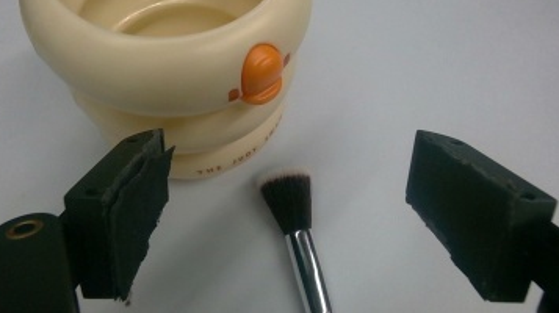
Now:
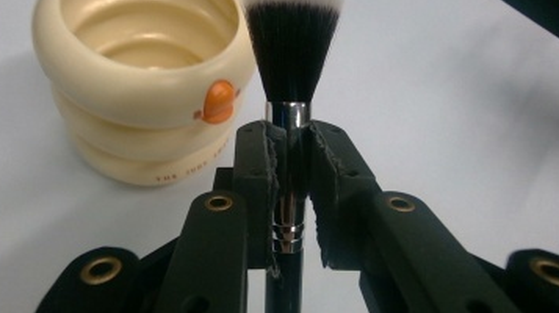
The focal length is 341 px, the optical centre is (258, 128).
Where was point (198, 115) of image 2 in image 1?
[234, 94]
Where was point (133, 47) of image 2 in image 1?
[161, 16]
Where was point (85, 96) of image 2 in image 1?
[87, 83]
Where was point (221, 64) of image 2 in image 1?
[261, 21]
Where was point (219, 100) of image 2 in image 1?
[262, 72]
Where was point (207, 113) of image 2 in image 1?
[247, 91]
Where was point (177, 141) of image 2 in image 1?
[215, 129]
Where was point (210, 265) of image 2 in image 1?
on the gripper
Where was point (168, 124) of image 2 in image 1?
[197, 110]
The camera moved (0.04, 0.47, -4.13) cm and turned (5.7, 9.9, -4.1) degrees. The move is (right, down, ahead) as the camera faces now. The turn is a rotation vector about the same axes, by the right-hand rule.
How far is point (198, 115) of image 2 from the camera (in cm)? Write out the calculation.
Match in image 1: (234, 94)
Lens distortion: small
With the camera's turn undone = (234, 94) rotated by (-5.7, -9.9, 4.1) degrees = (175, 124)
Disparity in x = 175 - 198 = -23 px
Pixels from centre = 175 - 258 = -83 px
Depth = (focal length * move right - pixels from centre * move ahead) / disparity = (341 * 0.04 - (-83) * (-4.13)) / (-23) = (13.64 - 342.79) / (-23) = -329.15 / (-23) = 14.3 cm
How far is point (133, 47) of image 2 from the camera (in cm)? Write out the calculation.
Match in image 1: (161, 16)
Lens distortion: small
With the camera's turn undone = (161, 16) rotated by (-5.7, -9.9, 4.1) degrees = (105, 38)
Disparity in x = 105 - 133 = -28 px
Pixels from centre = 105 - 258 = -153 px
Depth = (focal length * move right - pixels from centre * move ahead) / disparity = (341 * 0.04 - (-153) * (-4.13)) / (-28) = (13.64 - 631.89) / (-28) = -618.25 / (-28) = 22.1 cm
